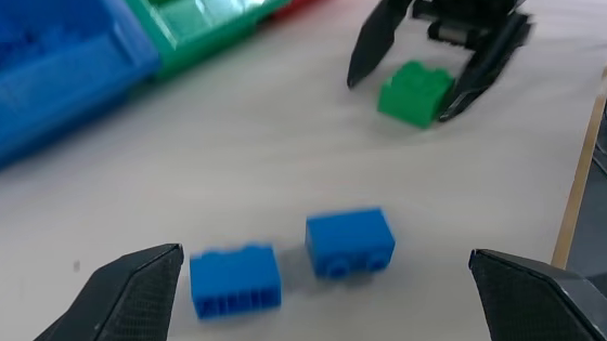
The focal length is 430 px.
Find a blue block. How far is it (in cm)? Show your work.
Location: (346, 243)
Opposite edges: (346, 213), (354, 271)
Span in the image = sqrt((354 - 346)^2 + (271 - 213)^2) = 59 px
Physical span: about 2.3 cm
Depth = focal length * physical span / span in the image = 430 * 2.3 / 59 = 16.8 cm
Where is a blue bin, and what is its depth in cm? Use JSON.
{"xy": [56, 65], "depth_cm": 20.1}
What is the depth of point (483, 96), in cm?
25.8
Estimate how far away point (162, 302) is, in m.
0.09
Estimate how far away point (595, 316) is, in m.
0.07
